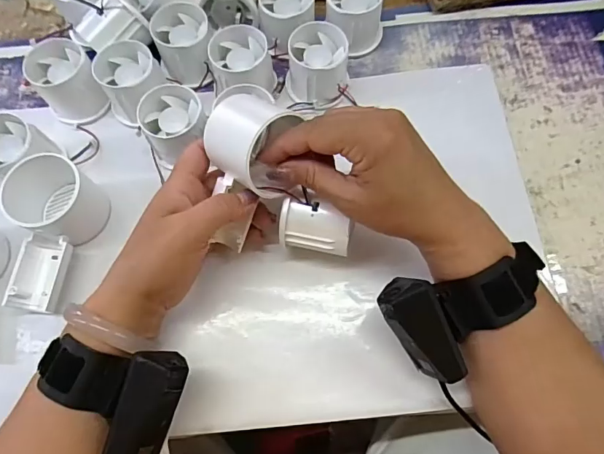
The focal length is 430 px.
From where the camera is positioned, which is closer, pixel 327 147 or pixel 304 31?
pixel 327 147

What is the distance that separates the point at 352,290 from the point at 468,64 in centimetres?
24.5

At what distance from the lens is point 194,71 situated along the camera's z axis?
0.387 metres

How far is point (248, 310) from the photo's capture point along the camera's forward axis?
33.5 cm

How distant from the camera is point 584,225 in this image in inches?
13.76

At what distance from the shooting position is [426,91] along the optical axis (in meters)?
0.397

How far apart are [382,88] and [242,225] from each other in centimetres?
19.0

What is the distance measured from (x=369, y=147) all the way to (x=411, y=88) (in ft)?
0.612

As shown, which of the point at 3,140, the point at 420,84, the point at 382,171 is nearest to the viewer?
the point at 382,171

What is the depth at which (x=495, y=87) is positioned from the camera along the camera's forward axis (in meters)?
0.391

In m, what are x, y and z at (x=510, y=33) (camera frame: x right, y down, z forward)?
(0.202, -0.187, 0.413)

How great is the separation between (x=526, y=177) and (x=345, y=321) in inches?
7.82

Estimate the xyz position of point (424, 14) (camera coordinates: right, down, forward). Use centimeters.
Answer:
(12.2, -21.1, 42.4)

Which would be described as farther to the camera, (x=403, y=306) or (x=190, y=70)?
(x=190, y=70)

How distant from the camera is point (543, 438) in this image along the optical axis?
0.251m

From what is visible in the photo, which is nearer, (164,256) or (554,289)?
(164,256)

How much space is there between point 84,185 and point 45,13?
0.760ft

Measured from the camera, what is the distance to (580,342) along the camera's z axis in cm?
25.9

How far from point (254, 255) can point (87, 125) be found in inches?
7.83

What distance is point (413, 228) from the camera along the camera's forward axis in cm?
25.8

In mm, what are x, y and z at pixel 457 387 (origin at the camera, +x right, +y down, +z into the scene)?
(114, 117, 311)

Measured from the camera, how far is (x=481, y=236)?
0.261m

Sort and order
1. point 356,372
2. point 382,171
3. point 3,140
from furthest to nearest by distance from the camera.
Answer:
1. point 3,140
2. point 356,372
3. point 382,171
